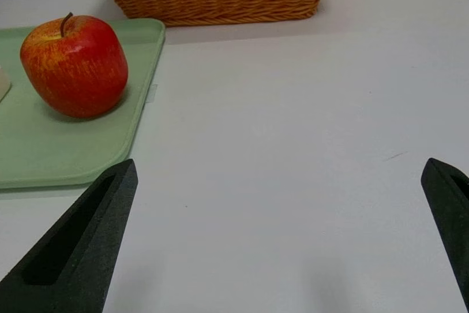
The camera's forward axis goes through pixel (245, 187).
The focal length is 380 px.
<question>Camera-frame coordinates of the apple (x forward, y left, z up), in inches?</question>
<answer>10.8, 5.1, 3.8</answer>
